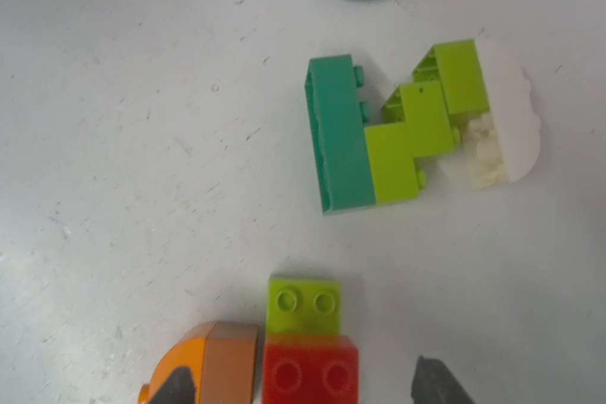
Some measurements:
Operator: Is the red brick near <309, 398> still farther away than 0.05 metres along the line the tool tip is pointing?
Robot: nope
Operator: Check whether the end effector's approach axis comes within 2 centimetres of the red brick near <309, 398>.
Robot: nope
